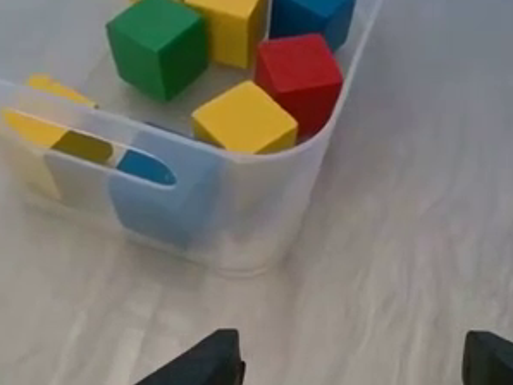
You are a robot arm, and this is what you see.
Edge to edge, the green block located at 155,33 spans four centimetres.
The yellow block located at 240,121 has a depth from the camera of twenty-one centimetres.
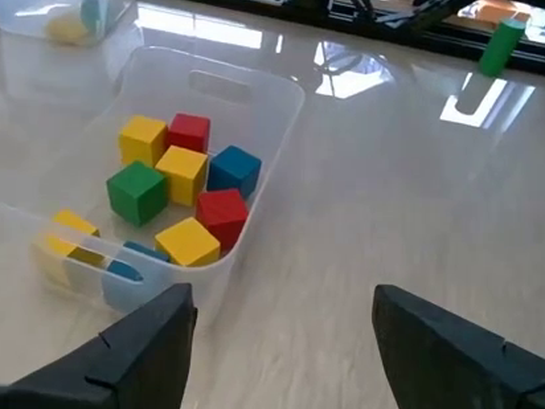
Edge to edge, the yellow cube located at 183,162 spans four centimetres.
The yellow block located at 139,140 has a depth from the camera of thirty-two centimetres.
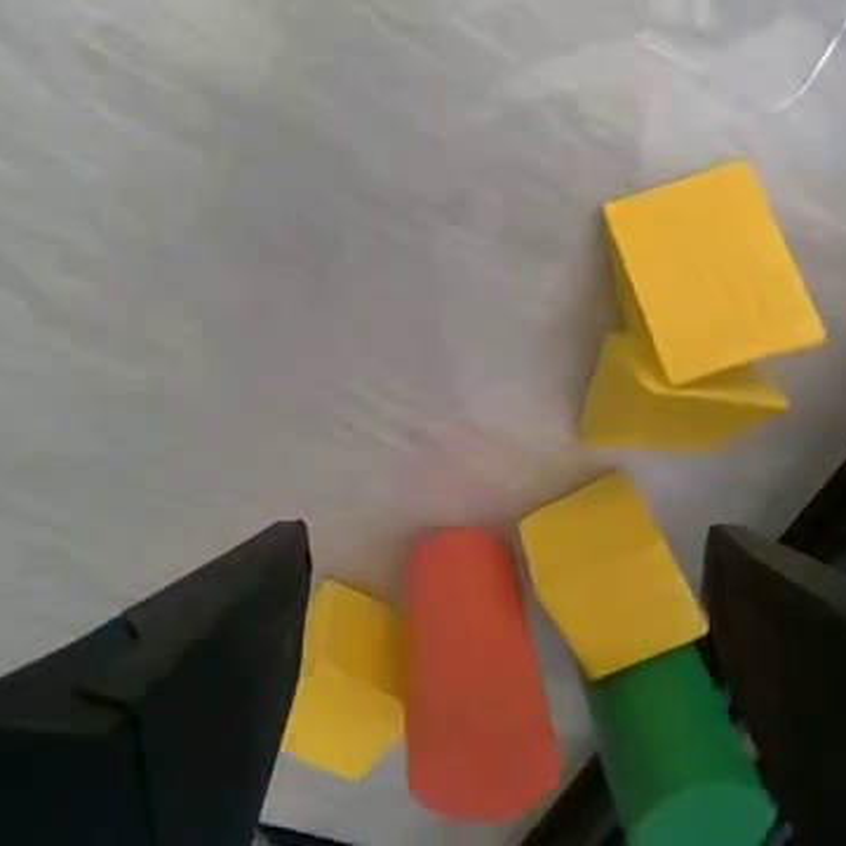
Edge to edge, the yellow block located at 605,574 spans three centimetres.
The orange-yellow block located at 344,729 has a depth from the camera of eighteen centimetres.
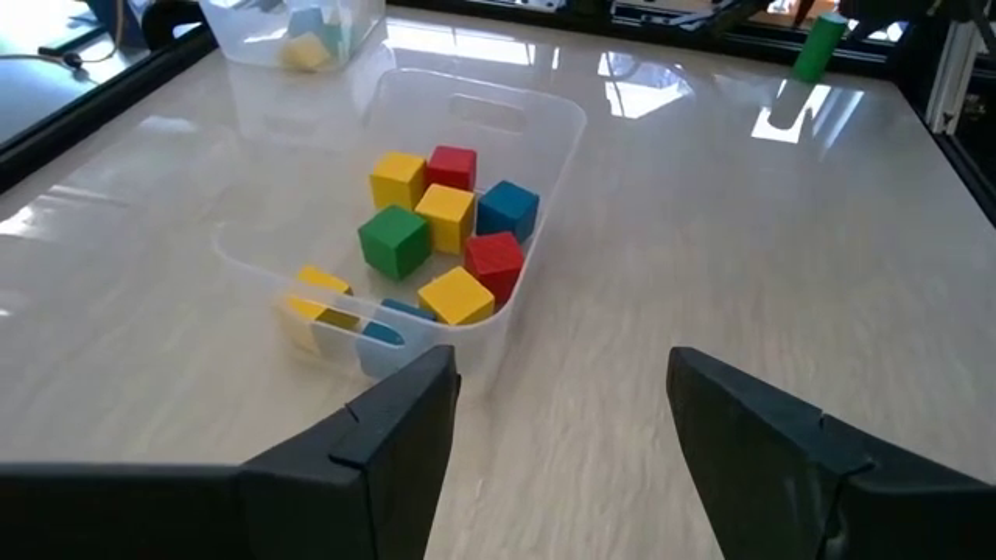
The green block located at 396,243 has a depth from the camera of twenty-nine centimetres.
